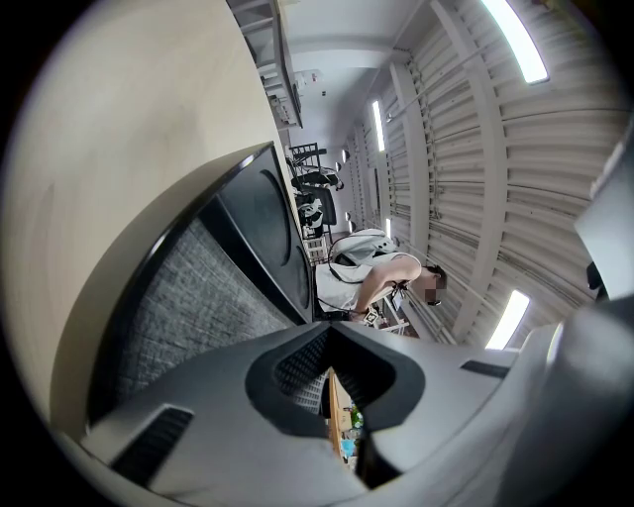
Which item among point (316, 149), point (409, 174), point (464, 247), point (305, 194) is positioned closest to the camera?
point (305, 194)

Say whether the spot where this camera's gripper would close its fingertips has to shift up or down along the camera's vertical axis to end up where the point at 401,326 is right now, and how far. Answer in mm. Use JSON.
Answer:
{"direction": "down", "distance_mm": 1299}

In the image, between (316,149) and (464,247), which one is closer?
(464,247)

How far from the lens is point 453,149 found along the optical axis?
63.05 inches

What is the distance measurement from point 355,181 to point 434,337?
4.855 metres

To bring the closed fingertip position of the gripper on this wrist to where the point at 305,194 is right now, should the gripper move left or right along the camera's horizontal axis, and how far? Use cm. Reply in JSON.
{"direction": "left", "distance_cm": 21.0}

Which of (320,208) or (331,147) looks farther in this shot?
(331,147)

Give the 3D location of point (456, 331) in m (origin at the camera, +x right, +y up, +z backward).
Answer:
(2.096, -1.378, -1.809)

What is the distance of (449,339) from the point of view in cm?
184.8

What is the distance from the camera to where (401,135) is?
2783 millimetres

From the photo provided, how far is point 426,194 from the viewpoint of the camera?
2.503 meters

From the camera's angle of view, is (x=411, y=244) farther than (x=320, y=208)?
Yes

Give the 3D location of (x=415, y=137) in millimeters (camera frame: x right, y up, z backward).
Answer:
(1591, 2032, -2128)

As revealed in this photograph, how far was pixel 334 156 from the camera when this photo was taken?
15.413ft

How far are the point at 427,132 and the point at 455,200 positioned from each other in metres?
1.374

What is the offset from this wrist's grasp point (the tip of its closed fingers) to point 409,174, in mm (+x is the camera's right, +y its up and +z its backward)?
(1559, 1471, -2409)

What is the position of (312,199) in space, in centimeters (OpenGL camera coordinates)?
(-14.1, 42.8, -127.8)

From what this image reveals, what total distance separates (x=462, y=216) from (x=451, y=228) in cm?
32.9

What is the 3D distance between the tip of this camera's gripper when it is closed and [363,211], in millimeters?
5239

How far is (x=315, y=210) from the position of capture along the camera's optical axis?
1.261 metres

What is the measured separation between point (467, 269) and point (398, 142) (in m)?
3.209

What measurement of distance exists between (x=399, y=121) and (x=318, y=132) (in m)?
2.752

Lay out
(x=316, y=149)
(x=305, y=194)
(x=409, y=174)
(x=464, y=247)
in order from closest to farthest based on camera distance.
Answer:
(x=305, y=194), (x=464, y=247), (x=409, y=174), (x=316, y=149)

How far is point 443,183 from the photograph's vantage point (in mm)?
2067

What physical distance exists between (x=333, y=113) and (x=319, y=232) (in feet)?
13.959

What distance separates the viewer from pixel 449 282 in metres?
2.301

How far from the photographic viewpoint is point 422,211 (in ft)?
8.622
